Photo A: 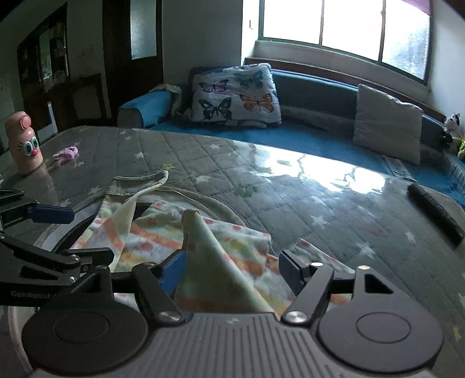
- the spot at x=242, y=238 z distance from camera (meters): 0.24
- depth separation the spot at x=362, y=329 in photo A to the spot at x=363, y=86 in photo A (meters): 1.16
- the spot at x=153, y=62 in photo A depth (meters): 1.87
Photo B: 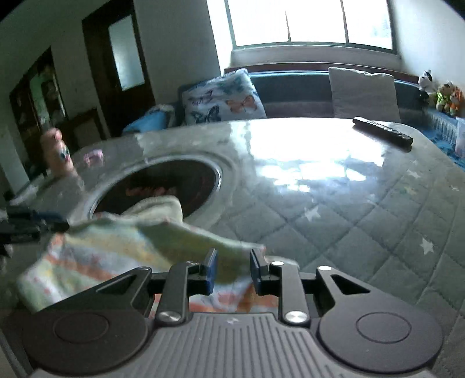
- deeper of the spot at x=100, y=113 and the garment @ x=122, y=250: spot at x=100, y=113
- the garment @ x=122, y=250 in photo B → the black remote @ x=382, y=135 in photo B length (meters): 0.53
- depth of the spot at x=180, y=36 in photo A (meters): 1.49
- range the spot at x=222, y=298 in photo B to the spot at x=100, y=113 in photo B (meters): 2.97
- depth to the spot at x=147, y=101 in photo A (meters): 1.26
